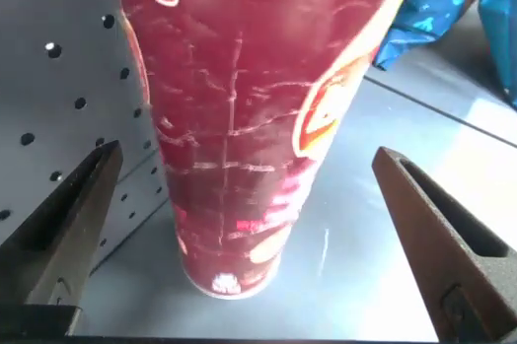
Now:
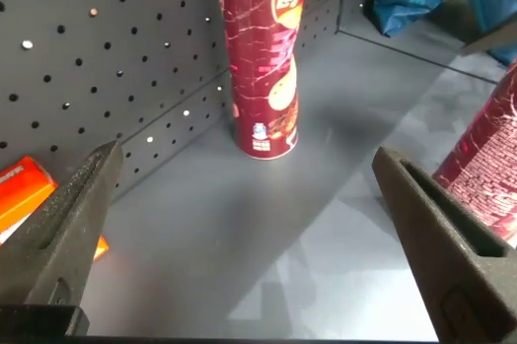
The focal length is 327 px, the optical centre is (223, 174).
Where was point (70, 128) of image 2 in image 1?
out of view
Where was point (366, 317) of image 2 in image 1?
out of view
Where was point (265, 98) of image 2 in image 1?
[242, 253]
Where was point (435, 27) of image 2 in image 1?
[440, 61]
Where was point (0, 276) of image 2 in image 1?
on the gripper
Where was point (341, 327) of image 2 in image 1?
out of view
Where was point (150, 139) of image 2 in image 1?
hidden
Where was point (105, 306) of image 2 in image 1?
out of view
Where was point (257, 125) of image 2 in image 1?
[222, 275]
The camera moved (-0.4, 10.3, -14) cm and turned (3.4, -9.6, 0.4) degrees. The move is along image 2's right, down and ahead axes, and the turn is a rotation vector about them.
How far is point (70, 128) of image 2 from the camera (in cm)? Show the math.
Same point in image 1: out of view, so can't triangulate
Depth: about 25.0 cm
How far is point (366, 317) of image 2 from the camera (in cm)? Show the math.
Same point in image 1: out of view, so can't triangulate
Depth: about 23.5 cm
